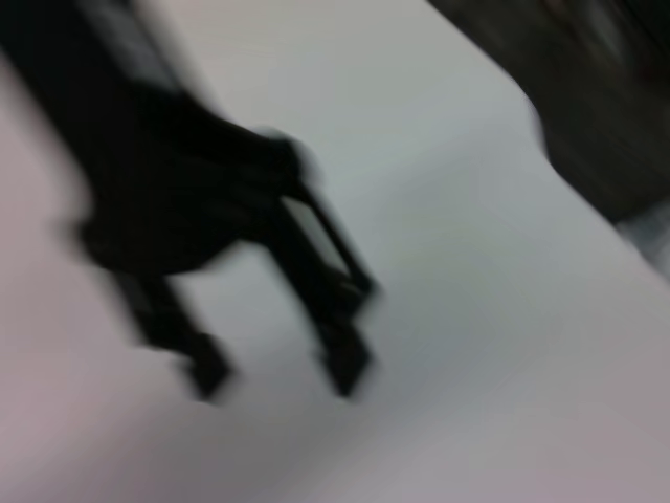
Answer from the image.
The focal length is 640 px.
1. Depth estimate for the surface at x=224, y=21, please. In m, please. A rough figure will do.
0.51
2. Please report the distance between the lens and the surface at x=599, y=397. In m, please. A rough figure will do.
0.32
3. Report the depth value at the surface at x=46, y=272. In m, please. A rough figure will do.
0.42
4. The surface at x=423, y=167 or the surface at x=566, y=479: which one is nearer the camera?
surface at x=566, y=479
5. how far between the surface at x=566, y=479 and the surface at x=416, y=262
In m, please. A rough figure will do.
0.14
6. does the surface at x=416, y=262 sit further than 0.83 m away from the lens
no
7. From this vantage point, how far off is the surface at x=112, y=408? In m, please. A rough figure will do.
0.36
